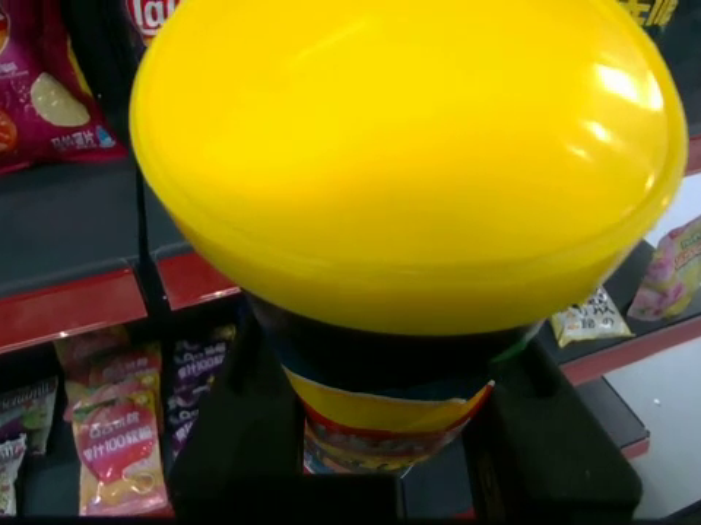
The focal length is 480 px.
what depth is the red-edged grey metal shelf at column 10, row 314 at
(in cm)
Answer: 32.6cm
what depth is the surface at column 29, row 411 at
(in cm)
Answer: 68.9cm
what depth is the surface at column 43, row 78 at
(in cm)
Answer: 42.1cm
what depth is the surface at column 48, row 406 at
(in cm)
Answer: 69.5cm
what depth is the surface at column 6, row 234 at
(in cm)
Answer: 38.0cm
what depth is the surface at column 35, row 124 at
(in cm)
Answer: 42.3cm
